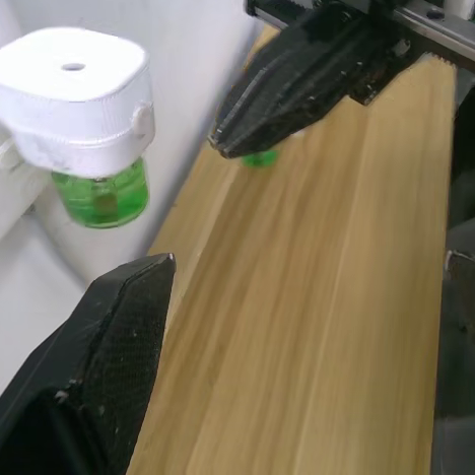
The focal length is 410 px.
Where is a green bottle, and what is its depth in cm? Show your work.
Location: (110, 201)
Endpoints: (64, 203), (148, 189)
Apparent size = √((148 − 64)² + (203 − 189)²) = 85 px
True size ≈ 3.8 cm
Depth = focal length × true size / apparent size = 410 × 3.8 / 85 = 18.3 cm
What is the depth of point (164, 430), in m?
0.32
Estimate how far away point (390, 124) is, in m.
0.51
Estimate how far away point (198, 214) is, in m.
0.44
